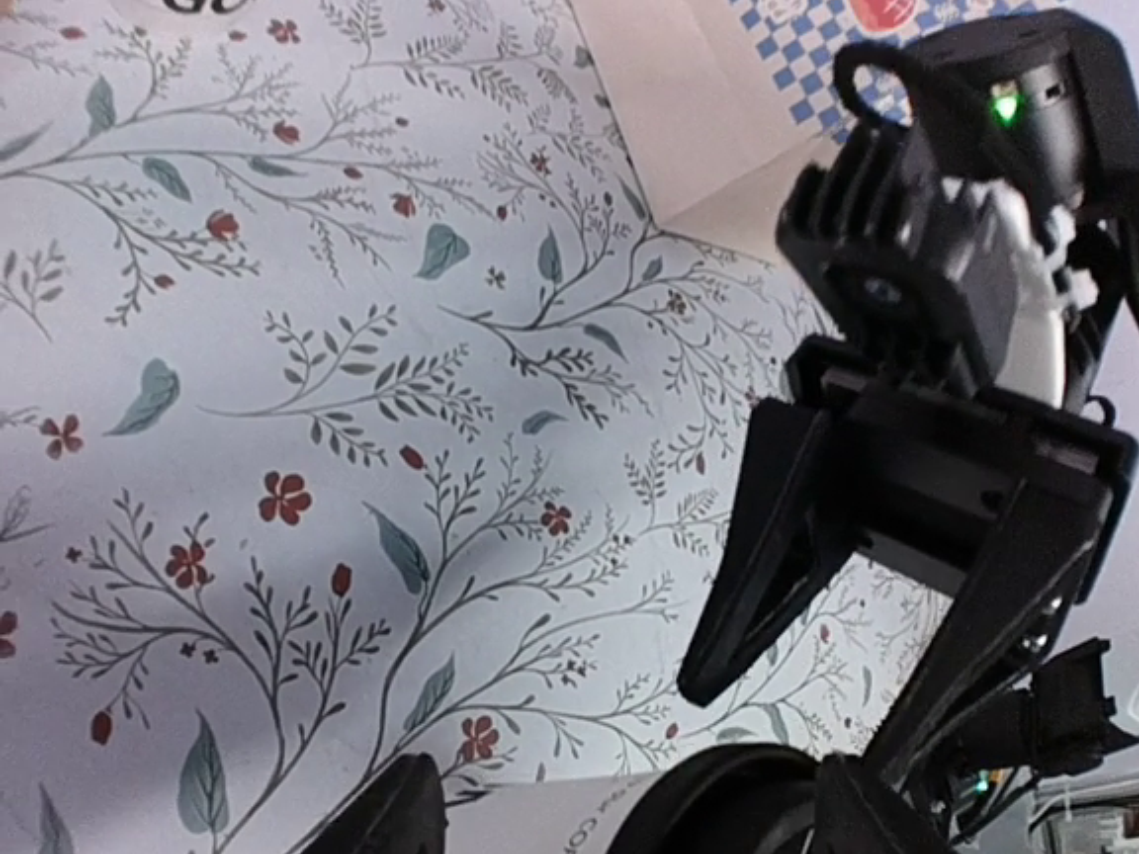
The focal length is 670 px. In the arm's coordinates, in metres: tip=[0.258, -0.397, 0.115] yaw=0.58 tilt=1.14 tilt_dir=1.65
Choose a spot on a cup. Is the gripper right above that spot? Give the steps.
Cup: pixel (218, 12)
Where the gripper would land: (339, 761)
Error right in the image: about -0.119 m
Error up in the image: about 0.230 m
Image right, in the arm's axes = (cos(yaw), sin(yaw)) = (cos(0.58), sin(0.58)) = (0.836, 0.548)
Image up, in the arm's axes = (-sin(yaw), cos(yaw)) = (-0.548, 0.836)
Move = error right * image right + error up * image up = -0.119 * (0.836, 0.548) + 0.230 * (-0.548, 0.836) = (-0.226, 0.127) m
Target = tip + move = (0.258, -0.397) + (-0.226, 0.127) = (0.032, -0.270) m
Length of the move = sqrt((-0.226)^2 + 0.127^2) = 0.259 m
Lined up (within 0.02 m)? 0.259 >= 0.02, so no
